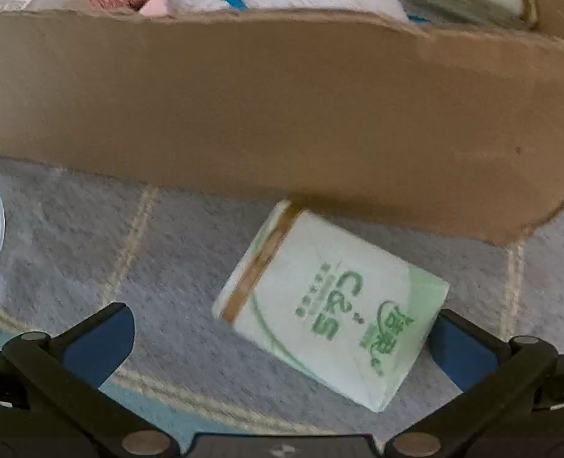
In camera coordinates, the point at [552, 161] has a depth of 0.098m.
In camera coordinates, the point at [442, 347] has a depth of 0.122m.
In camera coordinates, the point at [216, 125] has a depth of 0.117m.
